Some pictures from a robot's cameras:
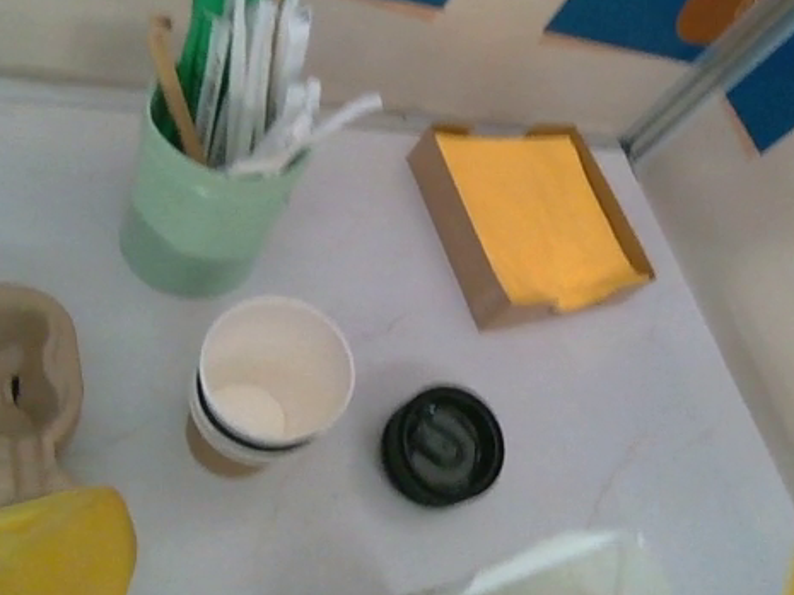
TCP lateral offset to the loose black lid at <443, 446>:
14 mm to the left
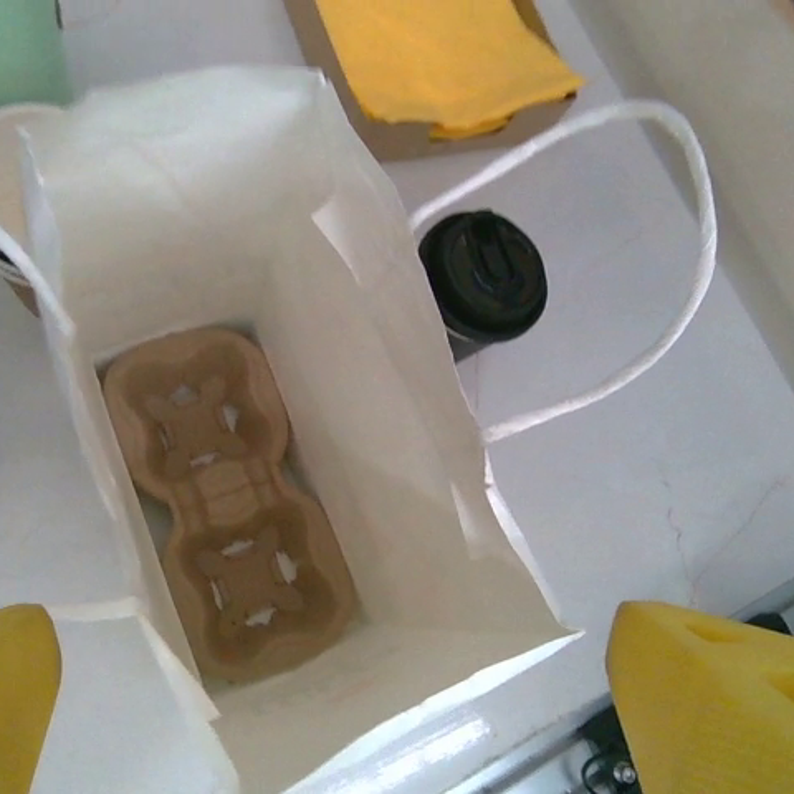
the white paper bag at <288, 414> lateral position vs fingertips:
25 mm to the left
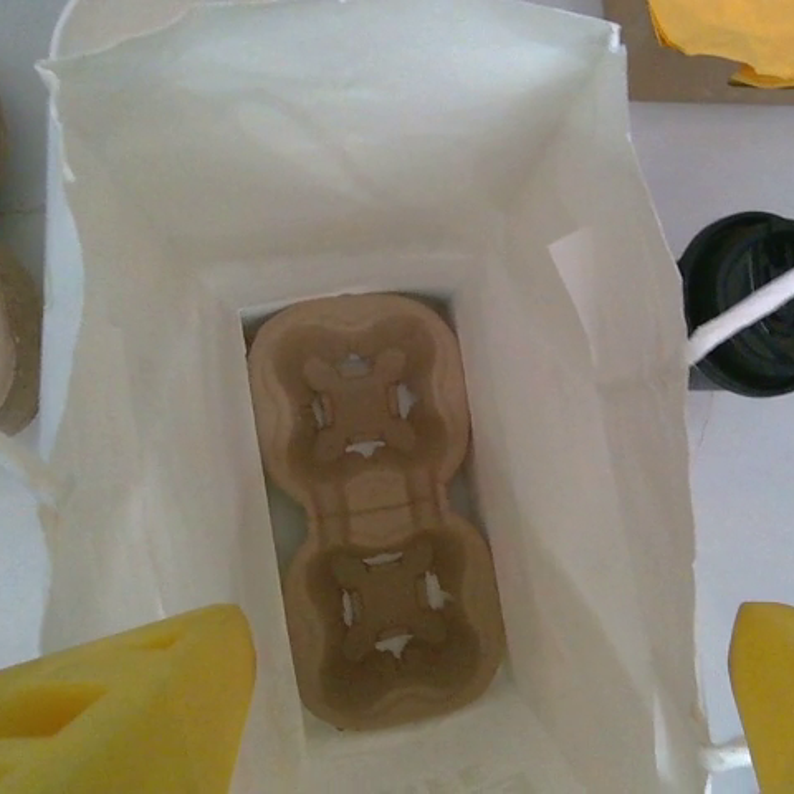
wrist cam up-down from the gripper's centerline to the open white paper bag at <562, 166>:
53 mm up
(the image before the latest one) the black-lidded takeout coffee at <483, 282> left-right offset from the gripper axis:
95 mm to the right
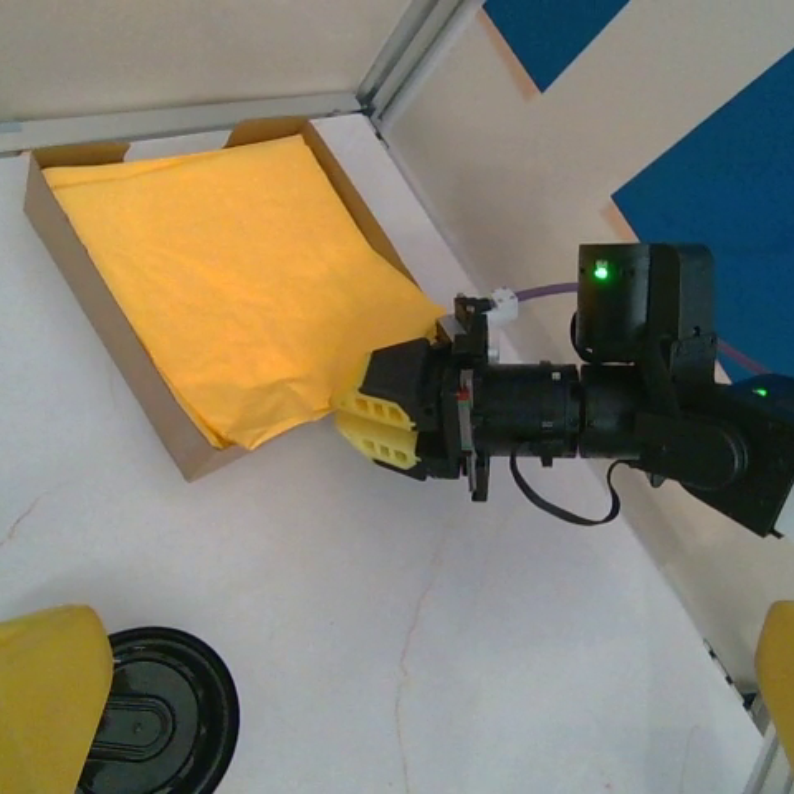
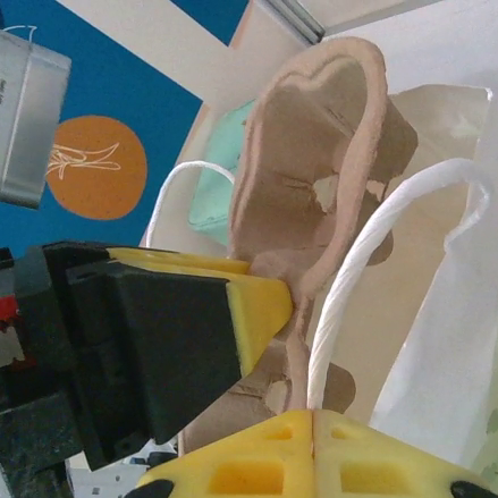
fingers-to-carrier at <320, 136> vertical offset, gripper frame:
33 mm up
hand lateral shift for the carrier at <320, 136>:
4 mm to the right
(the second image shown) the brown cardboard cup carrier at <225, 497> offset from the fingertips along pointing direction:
259 mm
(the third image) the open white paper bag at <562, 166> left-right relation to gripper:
Right
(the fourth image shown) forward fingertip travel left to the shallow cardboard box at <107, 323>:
301 mm
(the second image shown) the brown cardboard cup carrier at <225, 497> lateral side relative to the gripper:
Left
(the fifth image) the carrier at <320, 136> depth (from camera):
219 mm
